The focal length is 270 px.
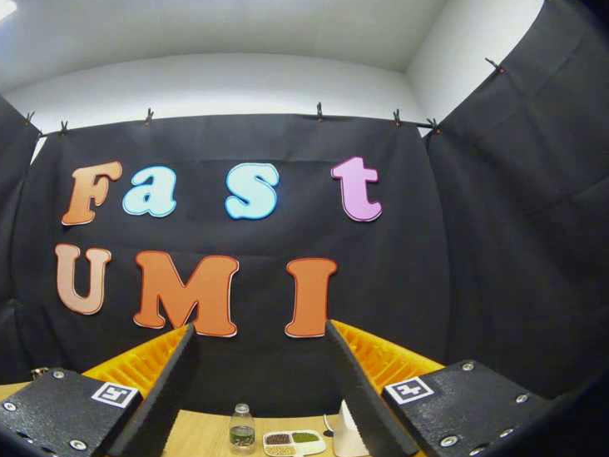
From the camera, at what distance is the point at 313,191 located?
35.93 inches

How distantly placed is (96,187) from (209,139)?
0.487m

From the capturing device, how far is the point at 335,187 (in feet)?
3.057

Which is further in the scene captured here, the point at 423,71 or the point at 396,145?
the point at 423,71

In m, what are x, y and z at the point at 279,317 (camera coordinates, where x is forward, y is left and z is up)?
(0.788, 0.067, -0.316)

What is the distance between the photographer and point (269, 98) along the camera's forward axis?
186.1 cm

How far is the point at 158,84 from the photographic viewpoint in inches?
64.31

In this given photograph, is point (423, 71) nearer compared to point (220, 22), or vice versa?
point (220, 22)

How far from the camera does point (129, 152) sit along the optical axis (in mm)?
822

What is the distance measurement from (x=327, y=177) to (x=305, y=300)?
0.482m

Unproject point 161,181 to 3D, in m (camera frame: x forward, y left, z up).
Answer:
(0.812, 0.490, 0.179)

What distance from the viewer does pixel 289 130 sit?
0.999m

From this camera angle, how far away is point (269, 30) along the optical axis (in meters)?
1.740

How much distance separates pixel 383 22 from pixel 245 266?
2.529 meters

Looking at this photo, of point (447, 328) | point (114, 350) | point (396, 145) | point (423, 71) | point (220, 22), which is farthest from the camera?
point (423, 71)

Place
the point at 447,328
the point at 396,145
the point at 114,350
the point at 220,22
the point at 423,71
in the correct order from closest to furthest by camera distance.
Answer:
1. the point at 114,350
2. the point at 447,328
3. the point at 396,145
4. the point at 220,22
5. the point at 423,71

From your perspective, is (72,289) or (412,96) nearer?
(72,289)

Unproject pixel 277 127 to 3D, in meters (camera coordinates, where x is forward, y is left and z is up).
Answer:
(0.999, 0.098, 0.459)

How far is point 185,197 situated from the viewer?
2.707ft

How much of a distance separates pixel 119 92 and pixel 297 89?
1.528 metres

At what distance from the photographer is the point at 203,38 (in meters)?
1.698

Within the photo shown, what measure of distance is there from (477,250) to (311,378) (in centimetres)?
71.8

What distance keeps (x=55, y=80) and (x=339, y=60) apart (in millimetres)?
2985
